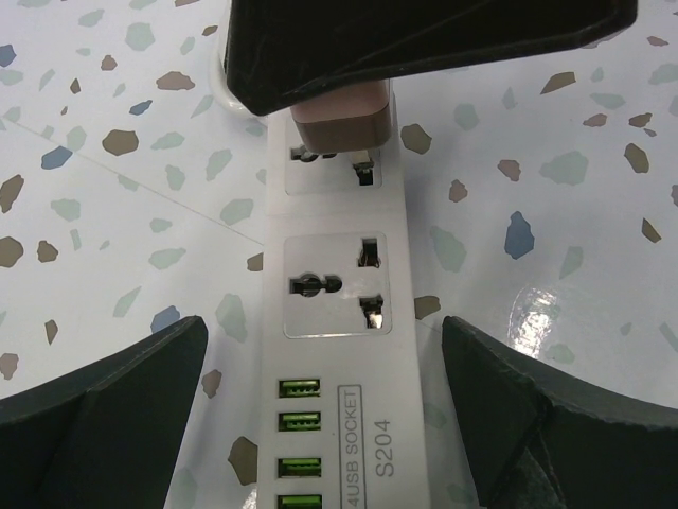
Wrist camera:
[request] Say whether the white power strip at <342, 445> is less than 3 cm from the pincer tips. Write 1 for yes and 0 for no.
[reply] 0
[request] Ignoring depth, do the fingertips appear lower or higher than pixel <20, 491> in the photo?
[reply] higher
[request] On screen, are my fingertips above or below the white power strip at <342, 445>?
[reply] above
